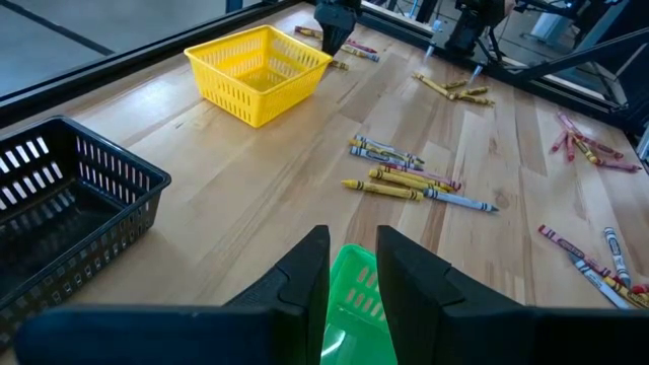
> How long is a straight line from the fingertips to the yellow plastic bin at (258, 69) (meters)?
0.418
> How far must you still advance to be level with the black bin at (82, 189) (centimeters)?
15.5
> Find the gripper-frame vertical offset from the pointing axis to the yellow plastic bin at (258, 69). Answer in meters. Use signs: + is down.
-0.051
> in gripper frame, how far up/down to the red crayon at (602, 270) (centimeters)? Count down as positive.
14.8
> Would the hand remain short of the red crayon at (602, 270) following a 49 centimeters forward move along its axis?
No
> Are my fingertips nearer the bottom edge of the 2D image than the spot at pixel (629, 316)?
No
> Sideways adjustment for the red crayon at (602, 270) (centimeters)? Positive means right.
28.3
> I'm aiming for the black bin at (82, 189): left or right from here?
left
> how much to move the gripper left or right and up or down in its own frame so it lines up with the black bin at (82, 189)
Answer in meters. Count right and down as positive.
[-0.213, 0.040]
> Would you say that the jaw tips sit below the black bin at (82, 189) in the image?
Yes
